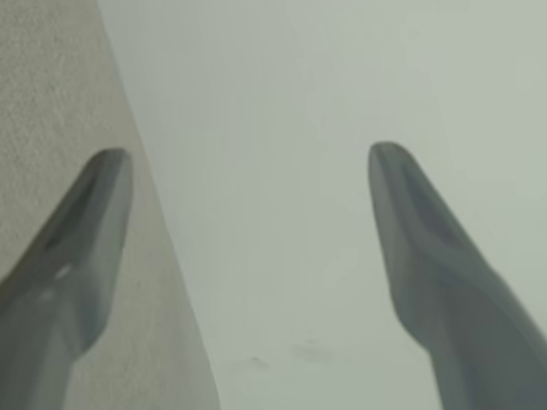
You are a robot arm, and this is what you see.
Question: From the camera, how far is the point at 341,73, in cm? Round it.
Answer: Maybe 64cm.

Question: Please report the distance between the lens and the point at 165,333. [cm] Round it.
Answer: 47cm.

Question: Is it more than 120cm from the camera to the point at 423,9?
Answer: No

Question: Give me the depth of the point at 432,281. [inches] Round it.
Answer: Roughly 3in from the viewpoint.

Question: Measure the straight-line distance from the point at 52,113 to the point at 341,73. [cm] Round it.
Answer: That's roughly 40cm.

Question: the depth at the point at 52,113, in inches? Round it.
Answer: Looks like 12in.

